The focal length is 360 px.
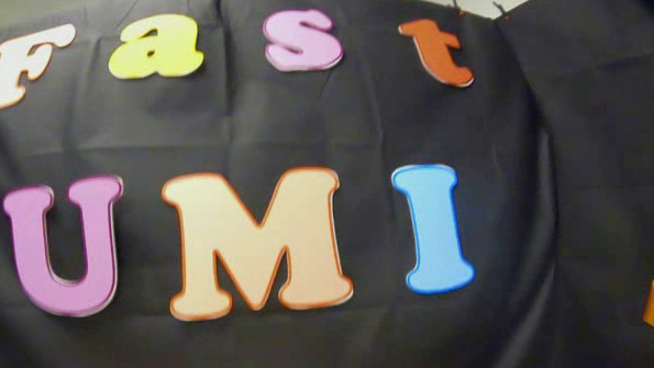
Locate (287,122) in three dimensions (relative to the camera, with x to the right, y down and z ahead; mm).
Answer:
(-74, -144, 713)

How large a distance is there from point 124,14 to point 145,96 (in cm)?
33.7

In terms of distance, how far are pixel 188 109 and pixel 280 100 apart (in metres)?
0.192

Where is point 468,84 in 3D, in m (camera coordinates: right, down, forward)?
(0.395, -0.314, 0.863)

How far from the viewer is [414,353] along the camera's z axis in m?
0.638

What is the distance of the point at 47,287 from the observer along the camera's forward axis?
50.0 cm

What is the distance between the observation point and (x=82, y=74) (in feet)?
2.137

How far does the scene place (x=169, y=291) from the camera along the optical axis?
1.835 feet

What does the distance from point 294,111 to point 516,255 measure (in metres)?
0.603

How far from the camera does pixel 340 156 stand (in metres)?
0.714

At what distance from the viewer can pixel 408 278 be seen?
0.671m

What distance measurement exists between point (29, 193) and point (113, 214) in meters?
0.209

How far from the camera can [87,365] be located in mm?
491

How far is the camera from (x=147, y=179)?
60.7 cm

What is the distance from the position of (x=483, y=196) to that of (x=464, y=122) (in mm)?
203

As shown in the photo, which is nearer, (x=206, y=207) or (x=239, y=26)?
(x=206, y=207)

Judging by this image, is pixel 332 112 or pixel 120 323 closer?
pixel 120 323

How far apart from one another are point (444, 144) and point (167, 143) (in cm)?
59.8

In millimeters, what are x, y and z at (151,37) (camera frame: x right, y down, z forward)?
(-379, -429, 717)

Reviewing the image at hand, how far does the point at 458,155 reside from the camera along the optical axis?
78.1 cm
